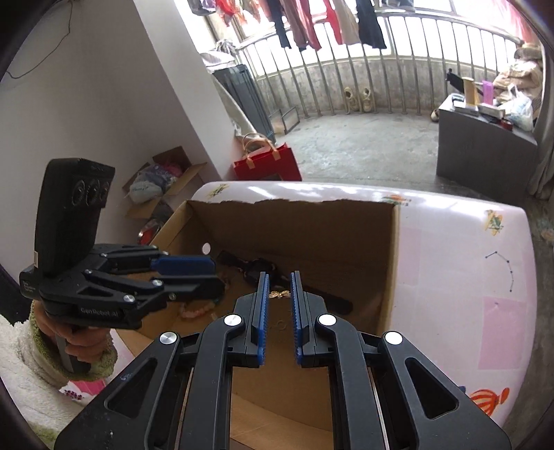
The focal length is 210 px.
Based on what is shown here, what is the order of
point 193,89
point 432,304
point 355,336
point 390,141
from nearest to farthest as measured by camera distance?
point 355,336
point 432,304
point 193,89
point 390,141

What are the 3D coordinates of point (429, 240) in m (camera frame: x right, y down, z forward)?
(0.184, 0.018, 0.212)

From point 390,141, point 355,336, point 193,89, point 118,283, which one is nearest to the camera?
point 355,336

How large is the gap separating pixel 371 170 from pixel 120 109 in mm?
1690

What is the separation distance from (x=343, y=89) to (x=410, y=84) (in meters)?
0.667

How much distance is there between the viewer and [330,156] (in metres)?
1.422

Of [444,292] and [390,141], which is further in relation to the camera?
[390,141]

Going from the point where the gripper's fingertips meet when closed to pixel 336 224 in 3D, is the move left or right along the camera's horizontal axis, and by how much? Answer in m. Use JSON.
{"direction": "right", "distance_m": 0.055}

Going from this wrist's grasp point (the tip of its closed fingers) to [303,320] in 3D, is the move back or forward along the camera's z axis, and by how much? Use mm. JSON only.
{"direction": "back", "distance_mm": 50}

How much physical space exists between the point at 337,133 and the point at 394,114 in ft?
2.149

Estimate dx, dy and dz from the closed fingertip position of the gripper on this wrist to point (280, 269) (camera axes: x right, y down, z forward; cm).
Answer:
(-0.1, 2.0, 14.3)

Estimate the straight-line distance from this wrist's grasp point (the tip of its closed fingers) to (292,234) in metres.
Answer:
0.119

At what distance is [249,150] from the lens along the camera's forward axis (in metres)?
1.297

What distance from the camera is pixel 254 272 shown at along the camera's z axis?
0.265 metres

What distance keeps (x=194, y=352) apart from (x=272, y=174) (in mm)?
1292

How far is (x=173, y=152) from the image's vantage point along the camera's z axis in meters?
1.178

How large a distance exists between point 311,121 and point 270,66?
73.4cm

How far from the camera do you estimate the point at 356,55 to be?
1.317 metres

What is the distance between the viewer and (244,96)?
4.532 ft

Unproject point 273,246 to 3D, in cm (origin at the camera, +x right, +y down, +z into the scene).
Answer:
(-0.9, 2.8, 27.5)

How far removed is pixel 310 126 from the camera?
1880mm

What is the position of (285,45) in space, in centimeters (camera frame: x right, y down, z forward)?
(4.0, -134.1, 113.4)

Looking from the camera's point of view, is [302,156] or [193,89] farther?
[302,156]

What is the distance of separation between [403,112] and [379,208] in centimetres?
204.3

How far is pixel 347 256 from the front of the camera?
0.231 meters

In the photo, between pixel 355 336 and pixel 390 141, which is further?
pixel 390 141

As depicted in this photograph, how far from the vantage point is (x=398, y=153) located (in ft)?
3.963
